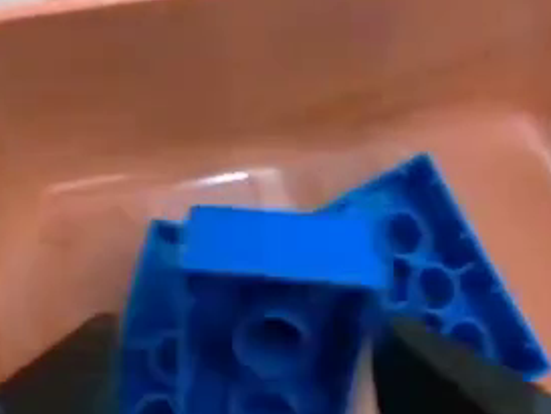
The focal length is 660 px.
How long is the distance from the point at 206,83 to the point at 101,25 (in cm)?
3.9

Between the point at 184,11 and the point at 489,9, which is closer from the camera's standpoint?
the point at 184,11

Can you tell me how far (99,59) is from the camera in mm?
134

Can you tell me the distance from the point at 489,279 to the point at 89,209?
11.0 centimetres

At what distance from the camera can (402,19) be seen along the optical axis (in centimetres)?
15.1

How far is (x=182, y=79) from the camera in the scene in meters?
0.15

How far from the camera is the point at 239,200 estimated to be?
7.68 inches

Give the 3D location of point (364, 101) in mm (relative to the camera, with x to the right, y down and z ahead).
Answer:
(23, -29, 190)

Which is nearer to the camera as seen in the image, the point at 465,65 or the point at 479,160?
the point at 465,65

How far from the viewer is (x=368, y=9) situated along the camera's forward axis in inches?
5.63

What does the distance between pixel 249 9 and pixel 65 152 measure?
0.227ft

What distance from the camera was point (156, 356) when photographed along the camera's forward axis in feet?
0.50

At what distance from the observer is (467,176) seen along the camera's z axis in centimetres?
21.1

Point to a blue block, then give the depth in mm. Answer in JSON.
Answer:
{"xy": [259, 384], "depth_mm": 108}

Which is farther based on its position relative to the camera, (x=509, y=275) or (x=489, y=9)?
(x=509, y=275)

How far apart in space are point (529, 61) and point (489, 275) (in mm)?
57

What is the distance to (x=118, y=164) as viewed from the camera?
18.5 cm

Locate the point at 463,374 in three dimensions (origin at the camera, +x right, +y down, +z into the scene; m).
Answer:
(0.023, 0.021, 0.084)
